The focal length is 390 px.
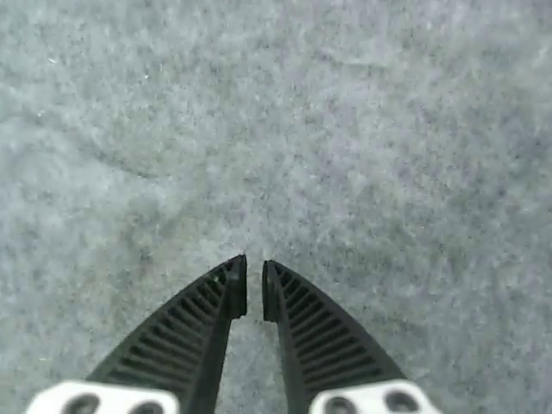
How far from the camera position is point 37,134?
0.486 feet

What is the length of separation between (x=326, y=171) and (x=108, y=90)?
0.091m

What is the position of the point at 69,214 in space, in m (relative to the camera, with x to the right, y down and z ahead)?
(-0.080, 0.002, 0.146)

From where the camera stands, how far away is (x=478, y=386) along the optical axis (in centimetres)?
14.8

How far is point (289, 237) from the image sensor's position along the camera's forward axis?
149mm

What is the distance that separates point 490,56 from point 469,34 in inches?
0.51

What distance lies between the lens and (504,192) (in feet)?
0.516

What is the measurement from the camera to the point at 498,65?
165mm

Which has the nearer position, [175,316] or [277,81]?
[175,316]

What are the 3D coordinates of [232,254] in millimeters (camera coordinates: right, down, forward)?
(-20, 18, 149)

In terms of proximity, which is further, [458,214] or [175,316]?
[458,214]

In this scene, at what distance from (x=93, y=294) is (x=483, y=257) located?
148mm

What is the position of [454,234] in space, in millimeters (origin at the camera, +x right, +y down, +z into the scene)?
(67, 10, 153)

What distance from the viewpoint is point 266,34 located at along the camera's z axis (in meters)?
0.159

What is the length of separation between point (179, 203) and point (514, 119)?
14.1cm

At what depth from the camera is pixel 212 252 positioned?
146mm

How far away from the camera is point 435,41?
0.164 metres

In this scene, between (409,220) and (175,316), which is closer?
(175,316)

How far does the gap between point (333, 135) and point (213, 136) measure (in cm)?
4.8

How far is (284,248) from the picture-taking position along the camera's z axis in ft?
0.487
